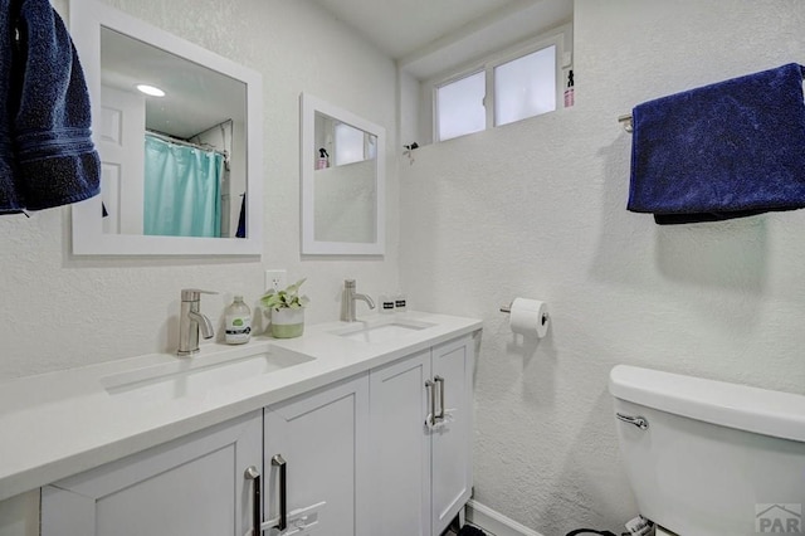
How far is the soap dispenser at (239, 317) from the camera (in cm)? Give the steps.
Edge pixels: (237, 295), (237, 345)
Real size ≈ 16.6 cm
Size in the image = 345 - 295 = 50 px
Focal length ≈ 340 px
Depth = focal length × real size / size in the image = 340 × 16.6 / 50 = 112.9 cm
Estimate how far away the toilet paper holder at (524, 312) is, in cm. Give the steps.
Edge pixels: (500, 311), (549, 314)
Real size ≈ 20.8 cm
Size in the image = √((549 - 500)² + (314 - 311)²) = 49 px
Depth = focal length × real size / size in the image = 340 × 20.8 / 49 = 144.3 cm
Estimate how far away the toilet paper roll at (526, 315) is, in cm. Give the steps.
Edge pixels: (529, 298), (529, 336)
Real size ≈ 15.2 cm
Size in the image = 336 - 298 = 38 px
Depth = focal length × real size / size in the image = 340 × 15.2 / 38 = 136.0 cm
